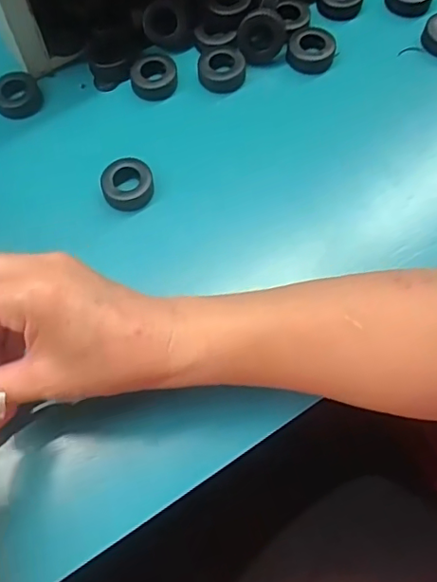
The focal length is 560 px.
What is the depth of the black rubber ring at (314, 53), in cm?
45.9
